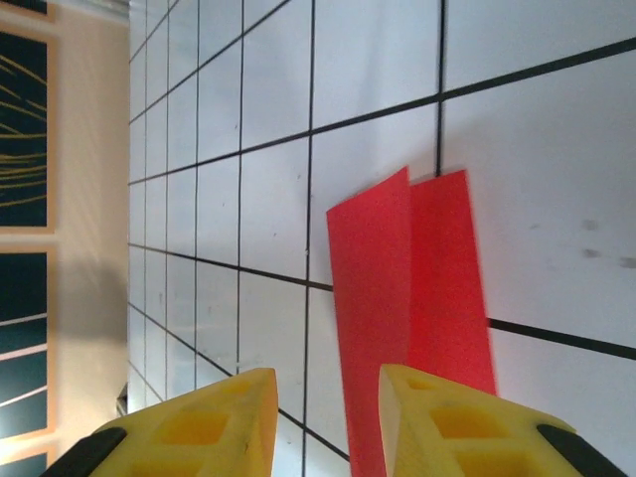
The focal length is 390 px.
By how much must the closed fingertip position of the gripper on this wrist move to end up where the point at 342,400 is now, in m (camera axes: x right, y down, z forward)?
(0.013, 0.062, 0.145)

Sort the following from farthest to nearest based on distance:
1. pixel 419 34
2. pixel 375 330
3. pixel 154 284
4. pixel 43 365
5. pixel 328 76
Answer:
pixel 43 365 > pixel 154 284 > pixel 328 76 > pixel 375 330 > pixel 419 34

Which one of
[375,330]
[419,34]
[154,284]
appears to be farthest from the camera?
[154,284]

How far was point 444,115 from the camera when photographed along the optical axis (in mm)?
180

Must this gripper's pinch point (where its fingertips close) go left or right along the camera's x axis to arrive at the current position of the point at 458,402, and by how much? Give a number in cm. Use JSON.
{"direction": "right", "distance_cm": 2.4}

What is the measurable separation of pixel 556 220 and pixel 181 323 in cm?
41.4

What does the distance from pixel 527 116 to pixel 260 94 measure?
8.39 inches

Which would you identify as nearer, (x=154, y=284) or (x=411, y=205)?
(x=411, y=205)

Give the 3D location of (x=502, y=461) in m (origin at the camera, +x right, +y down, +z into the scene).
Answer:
(0.028, 0.033, 0.058)

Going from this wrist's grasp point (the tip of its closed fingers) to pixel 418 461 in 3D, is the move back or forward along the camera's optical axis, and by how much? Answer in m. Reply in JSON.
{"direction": "back", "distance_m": 0.035}

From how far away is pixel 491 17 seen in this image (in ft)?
0.53

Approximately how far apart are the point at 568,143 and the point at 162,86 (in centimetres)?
49.7

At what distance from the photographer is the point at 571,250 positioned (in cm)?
14.0

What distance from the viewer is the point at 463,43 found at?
0.17 metres

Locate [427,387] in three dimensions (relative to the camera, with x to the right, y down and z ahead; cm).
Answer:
(2.2, 2.8, 7.7)

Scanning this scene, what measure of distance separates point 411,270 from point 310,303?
88 mm

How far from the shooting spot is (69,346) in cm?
68.6

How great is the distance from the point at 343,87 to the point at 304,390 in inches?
7.78

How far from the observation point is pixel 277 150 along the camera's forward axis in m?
0.29

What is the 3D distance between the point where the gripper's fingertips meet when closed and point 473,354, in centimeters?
10.2

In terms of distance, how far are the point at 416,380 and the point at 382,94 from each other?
16.8cm

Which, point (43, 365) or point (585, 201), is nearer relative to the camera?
point (585, 201)

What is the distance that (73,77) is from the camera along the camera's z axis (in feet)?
2.20

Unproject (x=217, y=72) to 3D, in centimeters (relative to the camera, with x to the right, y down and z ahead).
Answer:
(-9.6, -16.3, 37.4)

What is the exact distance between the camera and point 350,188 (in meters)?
0.23

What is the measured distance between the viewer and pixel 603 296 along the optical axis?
13.2cm
